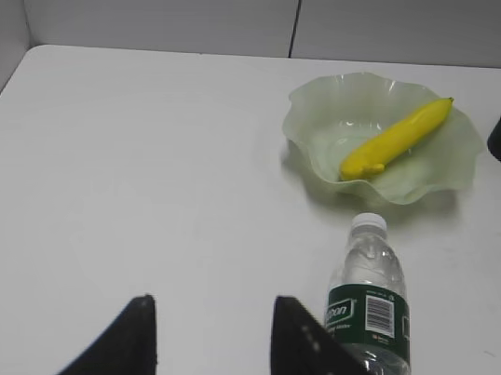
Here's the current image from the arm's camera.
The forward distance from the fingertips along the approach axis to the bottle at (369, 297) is 19.6 centimeters.
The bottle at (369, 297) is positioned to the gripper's right.
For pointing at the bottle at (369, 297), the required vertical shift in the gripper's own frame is down.
